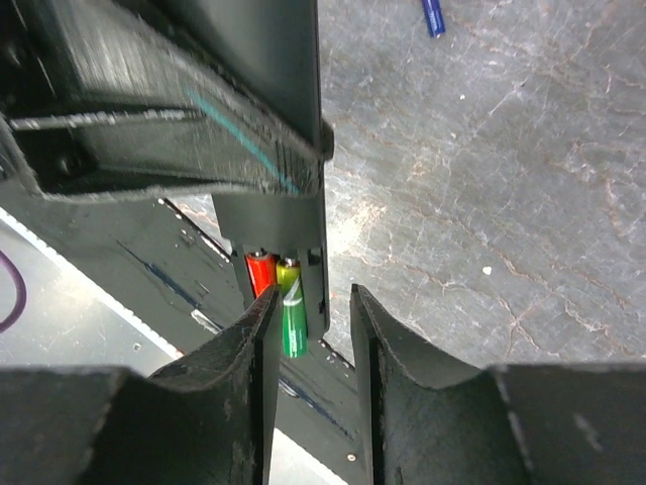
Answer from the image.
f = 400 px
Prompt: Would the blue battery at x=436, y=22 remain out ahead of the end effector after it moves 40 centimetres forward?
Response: no

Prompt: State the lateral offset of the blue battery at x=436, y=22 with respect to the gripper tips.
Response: right by 78 millimetres

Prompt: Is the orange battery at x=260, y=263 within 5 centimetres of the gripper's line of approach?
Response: yes

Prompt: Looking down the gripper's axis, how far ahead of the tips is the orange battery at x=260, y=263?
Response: 7 millimetres

